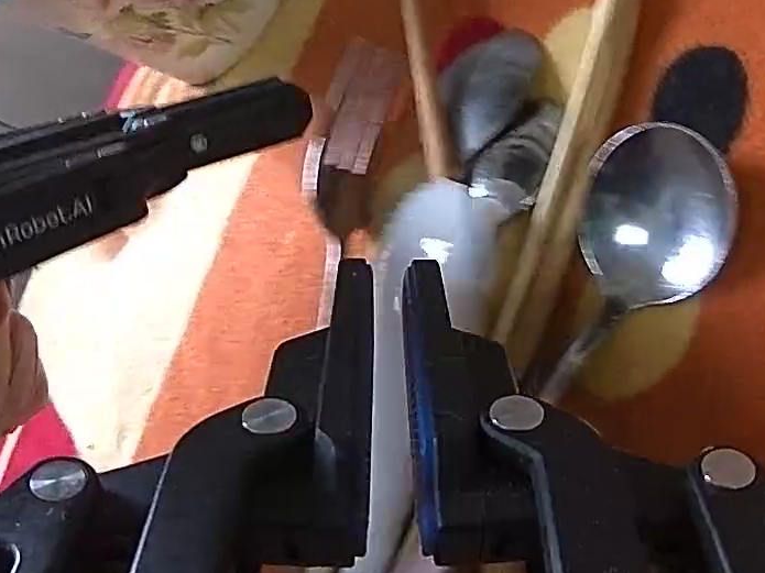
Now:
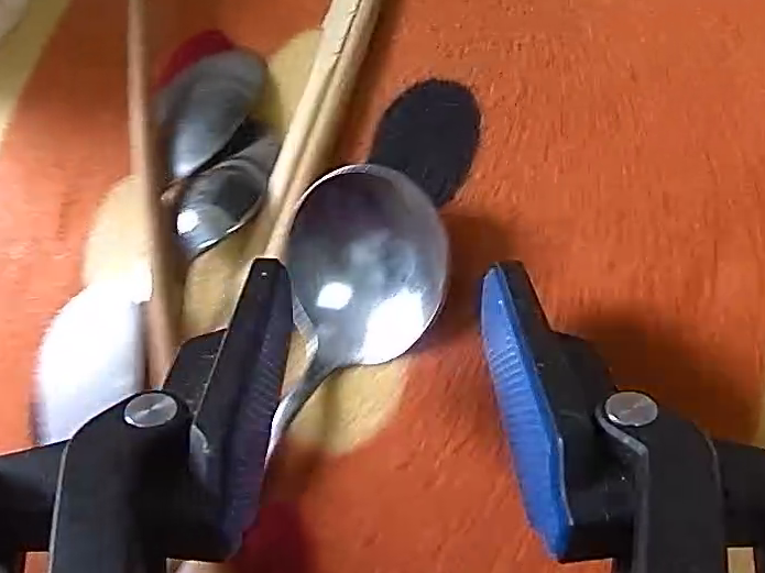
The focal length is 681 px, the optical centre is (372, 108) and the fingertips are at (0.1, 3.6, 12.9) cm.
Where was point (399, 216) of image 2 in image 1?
[687, 171]
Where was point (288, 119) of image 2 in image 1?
[567, 93]
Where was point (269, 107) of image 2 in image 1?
[547, 83]
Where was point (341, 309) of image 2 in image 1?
[634, 260]
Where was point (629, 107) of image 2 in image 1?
out of view
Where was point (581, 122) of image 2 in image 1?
out of view
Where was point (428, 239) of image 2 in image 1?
[716, 189]
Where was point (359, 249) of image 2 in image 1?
[651, 203]
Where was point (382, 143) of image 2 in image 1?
[660, 108]
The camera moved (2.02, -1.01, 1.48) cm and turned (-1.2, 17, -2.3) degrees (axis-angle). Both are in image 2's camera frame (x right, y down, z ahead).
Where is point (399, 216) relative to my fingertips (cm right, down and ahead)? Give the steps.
Match in image 1: (687, 171)
Lens distortion: too large to triangulate
Estimated depth ~ 13.7 cm
Right of the camera = (x - centre x) * depth / focal length = (399 - 372) * 13.7 / 681 = 0.5 cm
Down from the camera = (y - centre y) * depth / focal length = (216 - 108) * 13.7 / 681 = 2.2 cm
From the fingertips = (right, down, depth) - fingertips = (0.5, 2.2, 13.7) - (0.1, 3.6, 12.9) = (0.4, -1.4, 0.8) cm
Between the fingers? maybe
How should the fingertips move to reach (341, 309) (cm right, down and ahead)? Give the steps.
Match in image 1: (634, 260)
Lens distortion: too large to triangulate
Estimated depth ~ 13.6 cm
Right of the camera = (x - centre x) * depth / focal length = (341 - 372) * 13.6 / 681 = -0.6 cm
Down from the camera = (y - centre y) * depth / focal length = (309 - 108) * 13.6 / 681 = 4.0 cm
From the fingertips = (right, down, depth) - fingertips = (-0.6, 4.0, 13.6) - (0.1, 3.6, 12.9) = (-0.7, 0.4, 0.7) cm
Between the fingers? maybe
